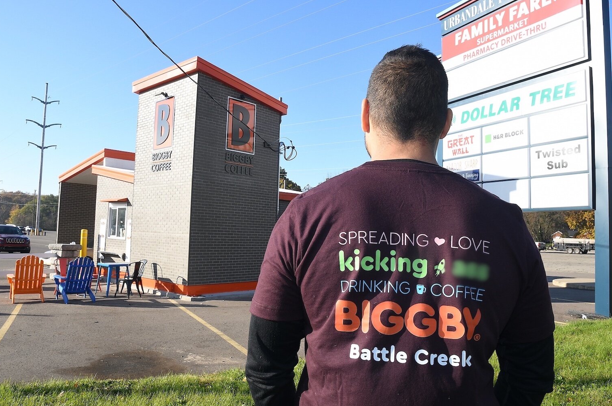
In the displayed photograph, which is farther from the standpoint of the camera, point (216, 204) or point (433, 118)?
point (216, 204)

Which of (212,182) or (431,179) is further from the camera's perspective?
(212,182)

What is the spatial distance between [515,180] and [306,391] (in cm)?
947

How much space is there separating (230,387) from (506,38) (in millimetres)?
9052

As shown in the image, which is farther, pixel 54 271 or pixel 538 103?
pixel 54 271

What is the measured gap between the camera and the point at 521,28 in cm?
942

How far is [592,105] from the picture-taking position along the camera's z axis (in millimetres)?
8986

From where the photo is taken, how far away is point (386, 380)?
128cm

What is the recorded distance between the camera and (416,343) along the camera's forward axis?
1292 millimetres

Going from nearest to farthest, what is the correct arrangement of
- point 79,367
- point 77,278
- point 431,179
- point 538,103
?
point 431,179
point 79,367
point 538,103
point 77,278

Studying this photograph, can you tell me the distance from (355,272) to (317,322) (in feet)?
0.68

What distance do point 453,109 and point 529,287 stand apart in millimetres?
10072

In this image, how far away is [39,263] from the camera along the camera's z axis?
10.8 meters

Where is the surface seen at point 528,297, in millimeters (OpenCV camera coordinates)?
(739, 313, 1470)

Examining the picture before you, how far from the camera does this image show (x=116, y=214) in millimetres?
16474

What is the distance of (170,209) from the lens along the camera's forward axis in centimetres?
1297

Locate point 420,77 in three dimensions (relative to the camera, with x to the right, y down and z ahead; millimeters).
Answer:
(398, -436, 1531)

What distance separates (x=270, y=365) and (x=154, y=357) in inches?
231

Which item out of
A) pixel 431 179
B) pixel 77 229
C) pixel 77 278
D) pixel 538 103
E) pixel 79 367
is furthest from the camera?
pixel 77 229

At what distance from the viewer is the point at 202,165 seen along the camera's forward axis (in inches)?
494

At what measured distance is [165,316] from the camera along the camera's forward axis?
9.75m

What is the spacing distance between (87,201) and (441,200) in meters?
22.9

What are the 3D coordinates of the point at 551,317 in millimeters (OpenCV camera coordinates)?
(857, 401, 1544)
